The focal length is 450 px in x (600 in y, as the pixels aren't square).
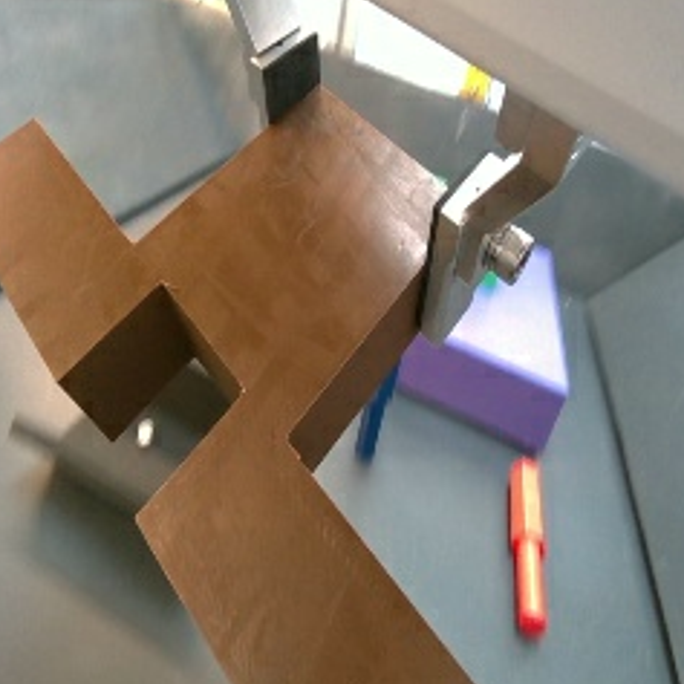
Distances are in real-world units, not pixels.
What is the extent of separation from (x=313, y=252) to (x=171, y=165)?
0.520 m

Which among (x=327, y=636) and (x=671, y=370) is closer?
(x=327, y=636)

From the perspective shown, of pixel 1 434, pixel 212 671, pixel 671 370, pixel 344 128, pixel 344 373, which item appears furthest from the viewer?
pixel 671 370

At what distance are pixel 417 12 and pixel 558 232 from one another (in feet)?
1.957

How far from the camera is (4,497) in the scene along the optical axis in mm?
263

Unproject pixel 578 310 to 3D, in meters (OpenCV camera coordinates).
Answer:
(0.312, -0.032, 0.592)

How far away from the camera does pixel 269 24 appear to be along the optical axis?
0.454 feet

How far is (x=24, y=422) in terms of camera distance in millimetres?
253

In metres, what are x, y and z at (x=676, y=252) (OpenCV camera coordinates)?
(0.402, -0.081, 0.538)

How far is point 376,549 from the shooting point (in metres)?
0.293

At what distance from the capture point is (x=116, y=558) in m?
0.254

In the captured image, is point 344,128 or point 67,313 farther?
point 344,128

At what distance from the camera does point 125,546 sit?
0.850ft

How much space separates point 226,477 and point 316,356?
0.100 ft

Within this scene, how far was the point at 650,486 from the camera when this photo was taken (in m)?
0.360

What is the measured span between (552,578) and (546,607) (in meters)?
0.020

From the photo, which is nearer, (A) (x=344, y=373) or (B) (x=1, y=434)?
(A) (x=344, y=373)

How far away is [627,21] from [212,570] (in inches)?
3.99

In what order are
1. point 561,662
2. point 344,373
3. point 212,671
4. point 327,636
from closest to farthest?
point 327,636
point 344,373
point 212,671
point 561,662

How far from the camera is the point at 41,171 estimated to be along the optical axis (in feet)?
0.470

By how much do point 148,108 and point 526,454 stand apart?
0.538 meters

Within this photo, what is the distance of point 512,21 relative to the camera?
0.216 ft

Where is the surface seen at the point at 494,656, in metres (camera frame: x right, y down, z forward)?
(0.089, 0.137, 0.262)
